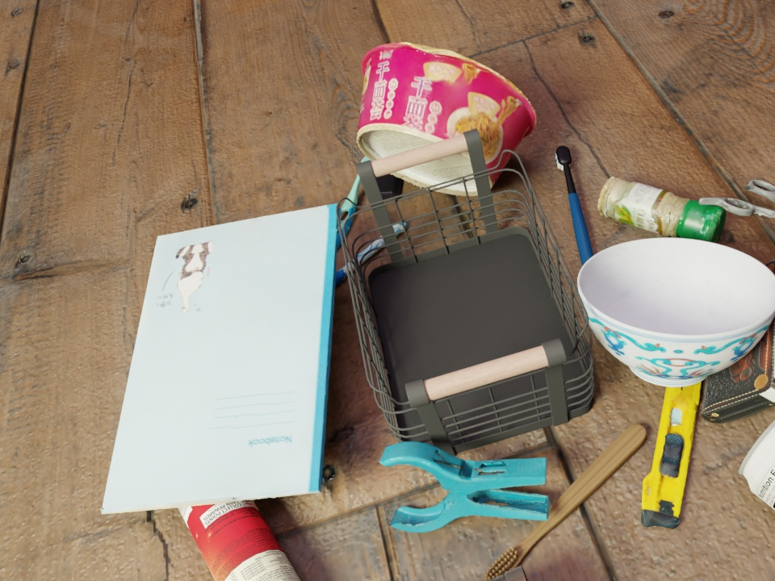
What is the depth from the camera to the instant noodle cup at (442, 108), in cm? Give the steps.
Edges: (359, 115), (536, 115)
Actual span across the view ≈ 17.1 cm
Apparent span = 536 − 359 = 177 px
Focal length ≈ 740 px
Distance from the camera = focal length × actual span ÷ apparent span = 740 × 17.1 ÷ 177 = 71.5 cm
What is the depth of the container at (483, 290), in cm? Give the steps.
Edges: (417, 146), (505, 439)
Actual span across the view ≈ 25.0 cm
Apparent span = √((505 − 417)² + (439 − 146)²) = 306 px
Distance from the camera = focal length × actual span ÷ apparent span = 740 × 25.0 ÷ 306 = 60.5 cm
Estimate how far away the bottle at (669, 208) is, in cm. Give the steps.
Edges: (599, 193), (722, 230)
Actual span across the view ≈ 11.7 cm
Apparent span = √((722 − 599)² + (230 − 193)²) = 128 px
Distance from the camera = focal length × actual span ÷ apparent span = 740 × 11.7 ÷ 128 = 67.6 cm
